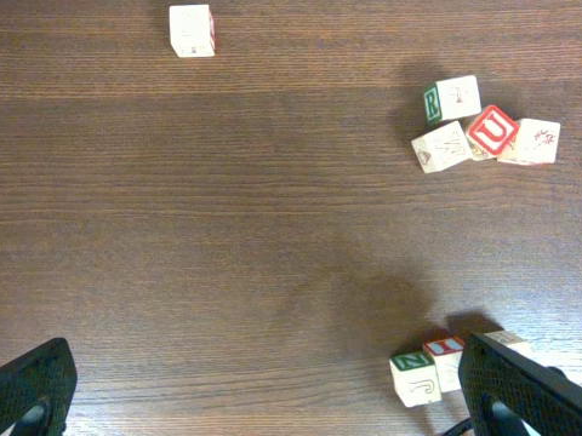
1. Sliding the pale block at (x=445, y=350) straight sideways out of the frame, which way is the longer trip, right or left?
left
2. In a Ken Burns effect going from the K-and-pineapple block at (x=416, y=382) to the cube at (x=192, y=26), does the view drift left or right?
left
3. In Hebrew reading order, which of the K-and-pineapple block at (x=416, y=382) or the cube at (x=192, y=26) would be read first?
the K-and-pineapple block
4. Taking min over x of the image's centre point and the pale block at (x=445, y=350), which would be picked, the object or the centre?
the centre
